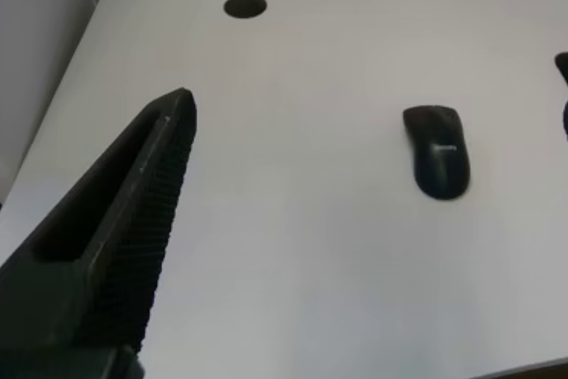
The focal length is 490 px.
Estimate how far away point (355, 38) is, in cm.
64.0
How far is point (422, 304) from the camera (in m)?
0.400
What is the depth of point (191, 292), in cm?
39.9
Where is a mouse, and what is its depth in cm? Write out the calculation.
Pixel: (434, 126)
Endpoints: (429, 105), (447, 200)
Size in pixels = √((447 - 429)² + (200 - 105)²) = 97 px
Actual size ≈ 10.1 cm
Distance = focal length · actual size / size in pixels = 490 · 10.1 / 97 = 51.0 cm
